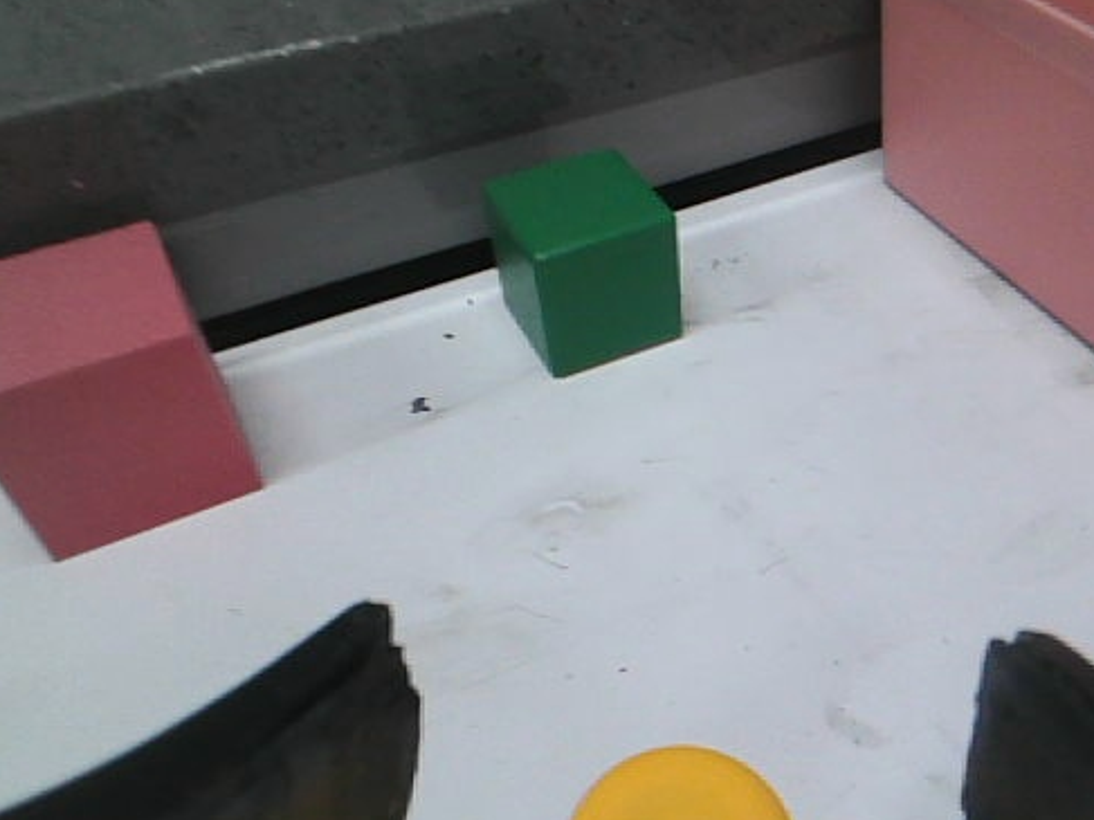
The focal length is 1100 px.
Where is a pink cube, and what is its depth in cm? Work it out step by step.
Position in the image: (120, 441)
Edges: (45, 247), (145, 526)
Apparent span = sqrt((145 - 45)**2 + (526 - 247)**2) = 296 px
Actual span ~ 8.3 cm
Distance = focal length * actual span / apparent span = 1100 * 8.3 / 296 = 30.8 cm
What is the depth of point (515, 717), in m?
0.28
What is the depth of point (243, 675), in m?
0.28
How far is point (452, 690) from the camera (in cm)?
28.1
